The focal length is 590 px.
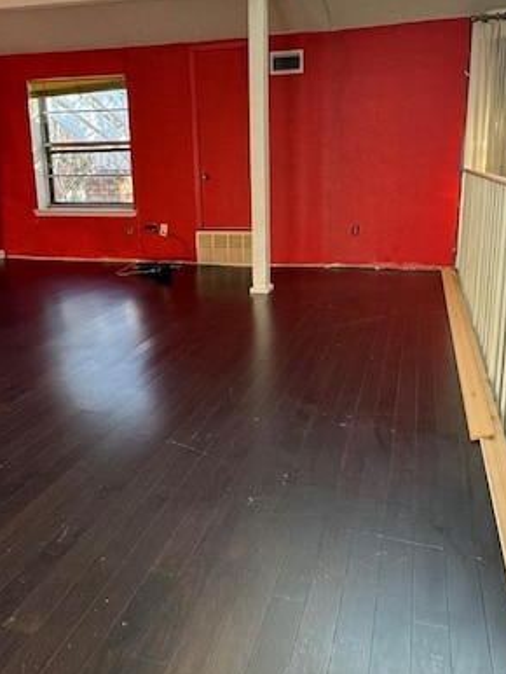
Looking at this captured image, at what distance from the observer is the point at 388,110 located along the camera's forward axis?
5.21 meters

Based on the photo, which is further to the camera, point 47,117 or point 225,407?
point 47,117

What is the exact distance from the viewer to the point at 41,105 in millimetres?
6189

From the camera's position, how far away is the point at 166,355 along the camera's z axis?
3.34 m

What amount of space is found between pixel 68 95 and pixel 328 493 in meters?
5.59

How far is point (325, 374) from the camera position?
119 inches

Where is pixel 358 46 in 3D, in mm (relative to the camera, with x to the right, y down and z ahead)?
(949, -2642, 5123)

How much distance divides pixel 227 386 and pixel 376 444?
85 centimetres

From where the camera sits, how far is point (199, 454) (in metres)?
2.25

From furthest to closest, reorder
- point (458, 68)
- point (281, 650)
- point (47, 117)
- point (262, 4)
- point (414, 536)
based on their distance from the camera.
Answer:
1. point (47, 117)
2. point (458, 68)
3. point (262, 4)
4. point (414, 536)
5. point (281, 650)

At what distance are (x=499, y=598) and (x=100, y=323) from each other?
10.0 ft

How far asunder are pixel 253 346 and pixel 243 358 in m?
0.22

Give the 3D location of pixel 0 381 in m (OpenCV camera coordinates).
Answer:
(-1.27, 0.21, 2.98)

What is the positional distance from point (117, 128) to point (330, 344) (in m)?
3.89

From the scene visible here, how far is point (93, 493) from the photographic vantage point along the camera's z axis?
6.56 feet

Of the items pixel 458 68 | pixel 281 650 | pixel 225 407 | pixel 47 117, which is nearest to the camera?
pixel 281 650

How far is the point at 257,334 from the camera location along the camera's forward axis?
370cm

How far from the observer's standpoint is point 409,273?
539cm

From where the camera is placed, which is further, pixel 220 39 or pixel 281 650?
pixel 220 39

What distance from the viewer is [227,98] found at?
5524 millimetres

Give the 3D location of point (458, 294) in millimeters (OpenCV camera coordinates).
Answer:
(1494, -337, 4298)

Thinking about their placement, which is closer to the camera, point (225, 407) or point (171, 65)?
point (225, 407)

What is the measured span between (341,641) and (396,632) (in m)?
0.14
